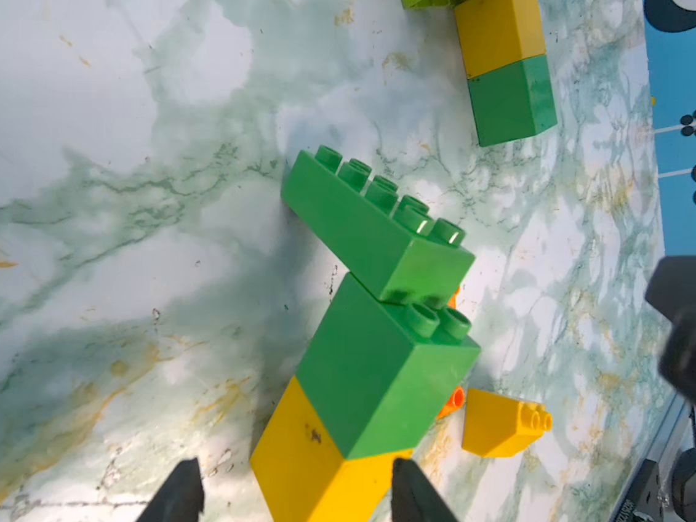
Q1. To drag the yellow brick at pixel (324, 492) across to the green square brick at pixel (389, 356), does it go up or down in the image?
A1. up

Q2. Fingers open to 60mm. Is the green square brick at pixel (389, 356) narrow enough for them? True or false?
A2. true

